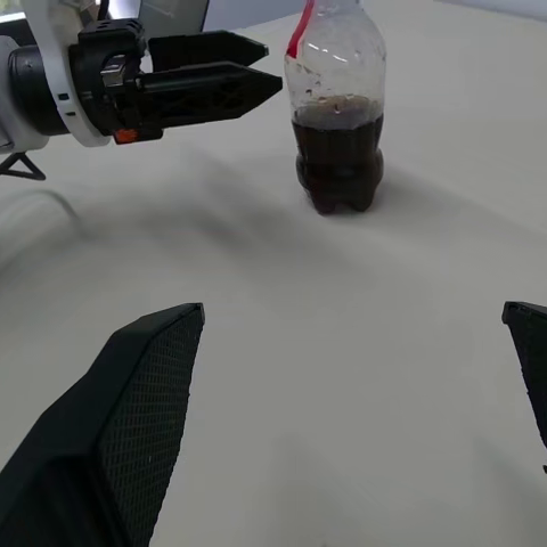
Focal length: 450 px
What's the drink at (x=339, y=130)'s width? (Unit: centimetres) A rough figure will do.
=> Approximately 6 cm.
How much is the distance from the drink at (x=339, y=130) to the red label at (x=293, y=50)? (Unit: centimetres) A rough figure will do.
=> Approximately 5 cm.
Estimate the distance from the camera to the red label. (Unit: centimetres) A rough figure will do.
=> Approximately 26 cm.
